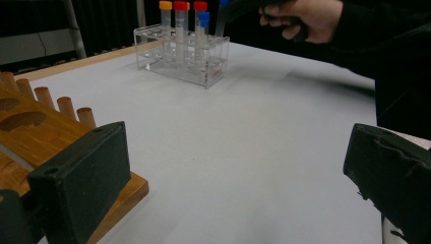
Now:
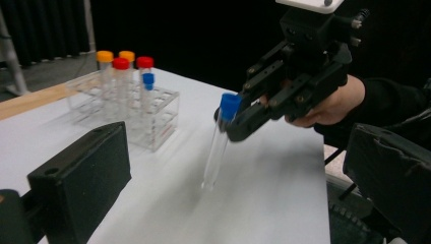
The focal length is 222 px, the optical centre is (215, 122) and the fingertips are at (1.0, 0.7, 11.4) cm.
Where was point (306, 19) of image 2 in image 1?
out of view
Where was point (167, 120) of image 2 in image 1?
[218, 62]
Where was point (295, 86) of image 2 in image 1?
out of view
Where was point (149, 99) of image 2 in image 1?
[205, 35]
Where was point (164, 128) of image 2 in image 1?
[215, 69]
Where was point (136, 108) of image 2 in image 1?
[192, 47]
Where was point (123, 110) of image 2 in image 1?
[181, 50]
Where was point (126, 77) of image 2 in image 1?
[184, 17]
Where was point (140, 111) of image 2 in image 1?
[196, 48]
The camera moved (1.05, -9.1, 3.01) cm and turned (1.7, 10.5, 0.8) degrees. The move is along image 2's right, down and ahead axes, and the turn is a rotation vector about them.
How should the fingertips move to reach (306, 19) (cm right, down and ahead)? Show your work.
Match in image 1: out of view, so can't triangulate
Depth by eye ~ 18.8 cm
Right of the camera = (x - centre x) * depth / focal length = (306 - 215) * 18.8 / 222 = 7.7 cm
Down from the camera = (y - centre y) * depth / focal length = (19 - 122) * 18.8 / 222 = -8.7 cm
From the fingertips = (right, down, depth) - fingertips = (7.7, -8.7, 18.8) - (1.0, 0.7, 11.4) = (6.7, -9.4, 7.4) cm
Would the fingertips close on that exact spot? no
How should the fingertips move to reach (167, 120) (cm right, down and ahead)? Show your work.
Match in image 1: (218, 62)
Lens distortion: small
Corrected for the turn = (218, 62) rotated by (-1.7, -10.5, -0.8) degrees = (176, 68)
Shift in y = 68 - 120 = -52 px
Pixels from centre = 68 - 122 = -54 px
Depth = (focal length * move down - pixels from centre * move ahead) / shift = (222 * (-9.1) - (-54) * 3.01) / (-52) = (-2020.2 - (-162.54)) / (-52) = -1857.66 / (-52) = 35.7 cm
Right of the camera = (x - centre x) * depth / focal length = (167 - 215) * 35.7 / 222 = -7.7 cm
Down from the camera = (y - centre y) * depth / focal length = (120 - 122) * 35.7 / 222 = -0.3 cm
From the fingertips = (right, down, depth) - fingertips = (-7.7, -0.3, 35.7) - (1.0, 0.7, 11.4) = (-8.7, -1.0, 24.3) cm
Would the fingertips close on that exact spot? no
